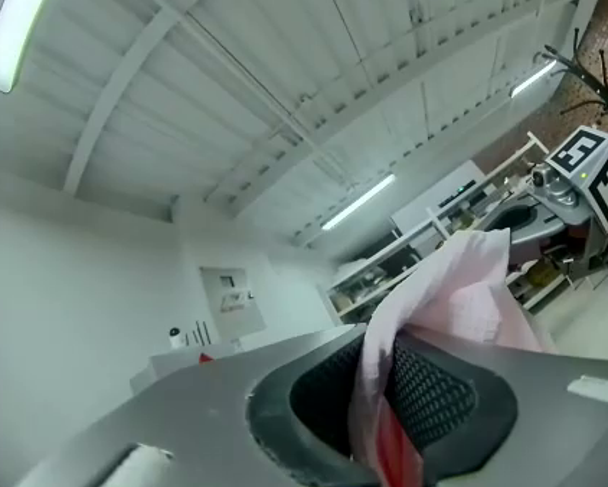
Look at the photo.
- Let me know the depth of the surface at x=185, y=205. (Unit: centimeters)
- around 194.8 cm
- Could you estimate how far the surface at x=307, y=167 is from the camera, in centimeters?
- around 231.6 cm
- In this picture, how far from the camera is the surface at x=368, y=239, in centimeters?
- around 414.6 cm
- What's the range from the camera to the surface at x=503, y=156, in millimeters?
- around 3458 mm
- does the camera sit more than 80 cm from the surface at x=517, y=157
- yes
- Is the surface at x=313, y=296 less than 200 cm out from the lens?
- no
